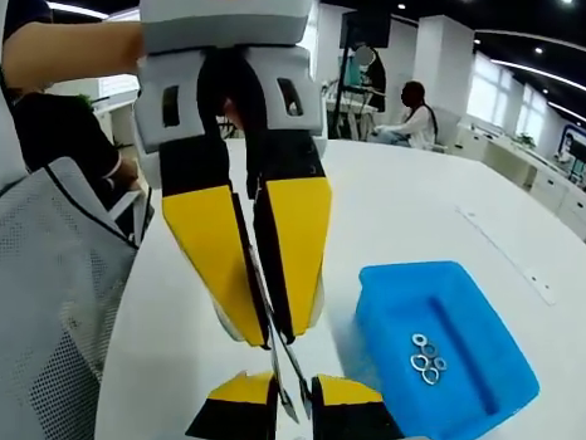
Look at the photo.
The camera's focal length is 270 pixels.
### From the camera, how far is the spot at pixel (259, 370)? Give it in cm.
18.9 centimeters.

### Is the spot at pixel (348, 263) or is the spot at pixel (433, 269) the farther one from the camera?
The spot at pixel (348, 263).

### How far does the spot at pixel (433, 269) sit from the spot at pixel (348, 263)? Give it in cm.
10.5 centimeters.

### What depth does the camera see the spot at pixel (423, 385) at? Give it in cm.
17.4 centimeters.

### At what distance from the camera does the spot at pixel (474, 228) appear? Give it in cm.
43.0 centimeters.

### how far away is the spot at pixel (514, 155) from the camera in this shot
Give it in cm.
213.8 centimeters.

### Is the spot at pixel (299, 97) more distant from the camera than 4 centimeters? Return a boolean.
True

